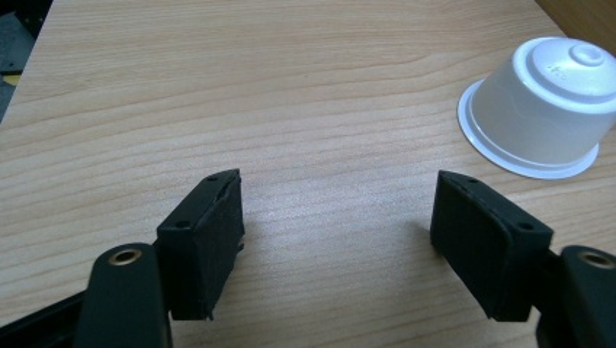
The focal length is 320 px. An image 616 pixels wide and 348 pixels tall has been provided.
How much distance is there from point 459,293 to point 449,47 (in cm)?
11.7

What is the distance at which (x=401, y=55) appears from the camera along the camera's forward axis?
151mm

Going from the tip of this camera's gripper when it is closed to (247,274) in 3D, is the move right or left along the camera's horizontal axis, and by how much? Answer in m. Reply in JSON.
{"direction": "left", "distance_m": 0.029}

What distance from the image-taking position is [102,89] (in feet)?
0.456

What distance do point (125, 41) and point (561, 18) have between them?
8.68 inches

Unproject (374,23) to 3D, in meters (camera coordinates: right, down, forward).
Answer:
(0.034, -0.078, 0.163)

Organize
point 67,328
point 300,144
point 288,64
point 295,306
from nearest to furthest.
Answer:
point 67,328 → point 295,306 → point 300,144 → point 288,64

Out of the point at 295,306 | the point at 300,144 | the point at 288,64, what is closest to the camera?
the point at 295,306

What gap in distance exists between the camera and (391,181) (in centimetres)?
11.7

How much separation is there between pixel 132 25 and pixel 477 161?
17.6cm

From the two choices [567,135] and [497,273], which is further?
[567,135]

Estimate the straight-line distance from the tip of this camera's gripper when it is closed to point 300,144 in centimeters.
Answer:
2.6

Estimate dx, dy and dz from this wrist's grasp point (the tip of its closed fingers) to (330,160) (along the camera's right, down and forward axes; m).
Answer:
(-0.001, -0.013, 0.008)

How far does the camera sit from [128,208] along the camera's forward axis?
0.111m

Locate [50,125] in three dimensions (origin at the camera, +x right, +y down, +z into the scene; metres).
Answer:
(-0.106, -0.020, 0.129)

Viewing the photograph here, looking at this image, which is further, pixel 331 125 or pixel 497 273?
pixel 331 125

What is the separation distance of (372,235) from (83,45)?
0.163m

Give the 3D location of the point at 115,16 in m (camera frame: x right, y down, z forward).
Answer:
(-0.101, -0.083, 0.165)

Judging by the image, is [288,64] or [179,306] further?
[288,64]

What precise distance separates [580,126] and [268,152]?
0.107 m

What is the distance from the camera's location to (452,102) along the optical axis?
0.136 metres

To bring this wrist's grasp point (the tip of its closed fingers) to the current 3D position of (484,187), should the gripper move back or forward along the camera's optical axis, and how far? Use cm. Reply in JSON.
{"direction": "back", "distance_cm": 3.6}

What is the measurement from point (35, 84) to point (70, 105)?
0.023 m

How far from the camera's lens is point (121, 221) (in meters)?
0.109

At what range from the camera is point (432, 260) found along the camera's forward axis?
0.337 ft

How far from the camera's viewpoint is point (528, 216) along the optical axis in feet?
0.211

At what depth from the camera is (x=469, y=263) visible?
0.074 m
